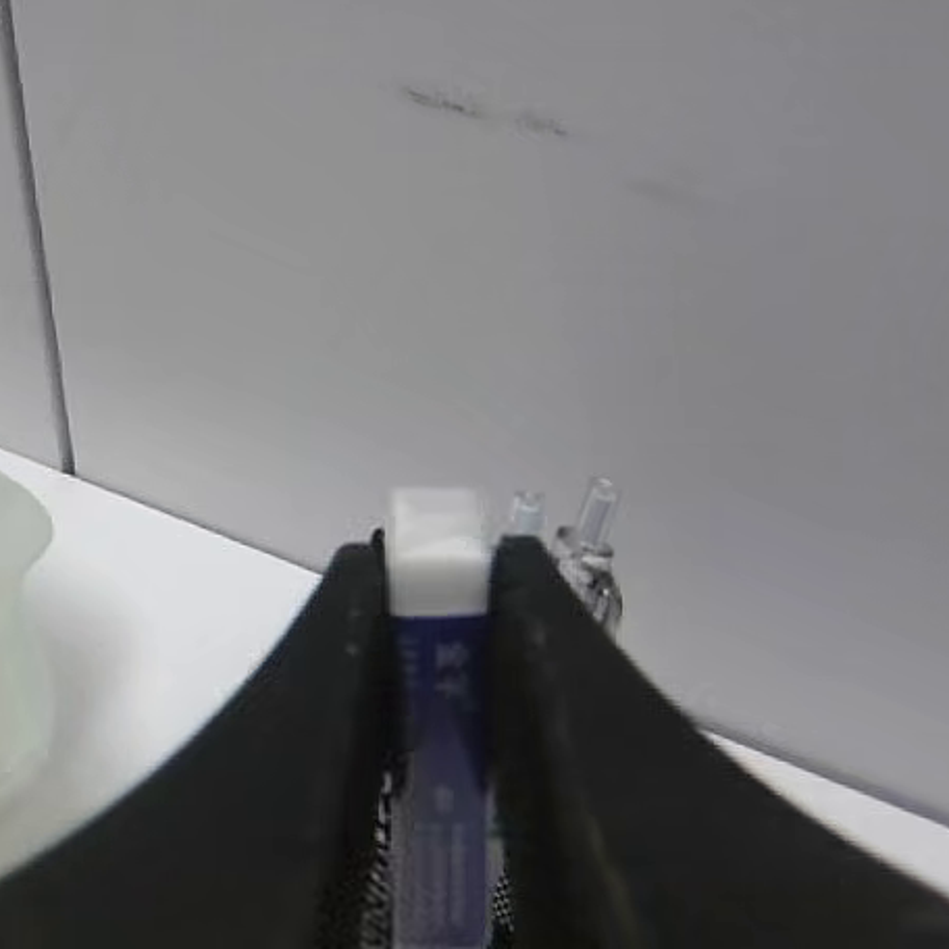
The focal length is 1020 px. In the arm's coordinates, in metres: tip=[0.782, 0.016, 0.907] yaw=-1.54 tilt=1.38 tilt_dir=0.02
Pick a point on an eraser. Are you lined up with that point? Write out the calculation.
Eraser: at (442, 667)
Where the gripper would land, going straight down: (442, 625)
Offset right in the picture ~ 0.000 m
Offset up in the picture ~ -0.009 m
Picture right, in the arm's axes = (cos(yaw), sin(yaw)) = (cos(-1.54), sin(-1.54)) = (0.031, -1.000)
Picture up, in the arm's axes = (-sin(yaw), cos(yaw)) = (1.000, 0.031)
Move = offset right * picture right + offset up * picture up = 0.000 * (0.031, -1.000) + (-0.009) * (1.000, 0.031) = (-0.009, 0.000) m
Target = tip + move = (0.782, 0.016) + (-0.009, 0.000) = (0.773, 0.016) m
Distance to move = sqrt((-0.009)**2 + 0.000**2) = 0.009 m
Lined up (within 0.02 m)? 0.009 < 0.02, so yes
